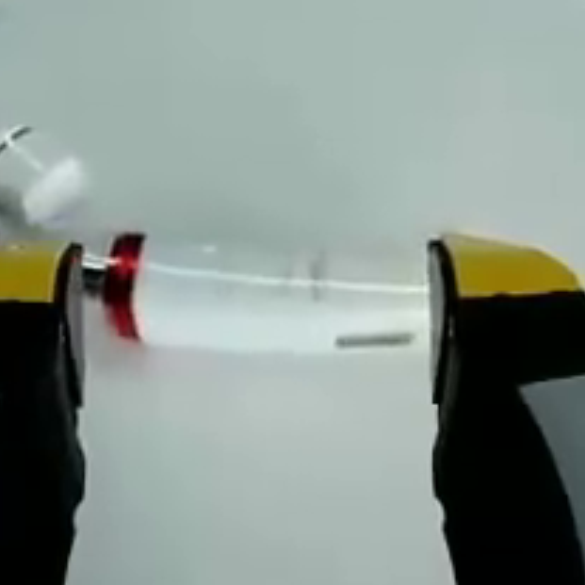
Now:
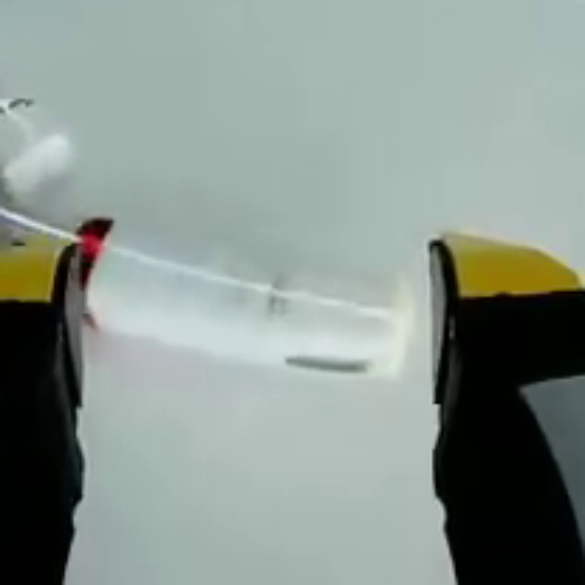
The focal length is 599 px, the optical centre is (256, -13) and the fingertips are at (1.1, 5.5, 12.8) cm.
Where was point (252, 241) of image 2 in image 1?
[272, 239]
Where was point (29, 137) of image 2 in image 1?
[37, 165]
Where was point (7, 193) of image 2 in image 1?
[29, 224]
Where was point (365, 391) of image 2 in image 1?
[387, 378]
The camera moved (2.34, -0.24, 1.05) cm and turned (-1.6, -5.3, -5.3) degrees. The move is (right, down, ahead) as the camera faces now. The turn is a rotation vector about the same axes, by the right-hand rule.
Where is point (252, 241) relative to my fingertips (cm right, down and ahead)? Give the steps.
In image 1: (272, 239)
Lens distortion: significant, but it mostly cancels in the depth
Corrected for the turn = (272, 239) rotated by (1.6, 5.3, 5.3) degrees = (305, 224)
Parallax in x = 305 − 252 = 53 px
Pixels from centre = 305 − 256 = 49 px
Depth = (focal length × move right − pixels from centre × move ahead) / parallax = (599 × 2.34 − 49 × 1.05) / 53 = (1401.66 − 51.45) / 53 = 1350.21 / 53 = 25.5 cm
Right of the camera ≈ -0.2 cm
Down from the camera ≈ 11.6 cm
Offset = (right, down, depth) − fingertips = (-0.2, 11.6, 25.5) − (1.1, 5.5, 12.8) = (-1.3, 6.1, 12.7) cm
Between the fingers? no
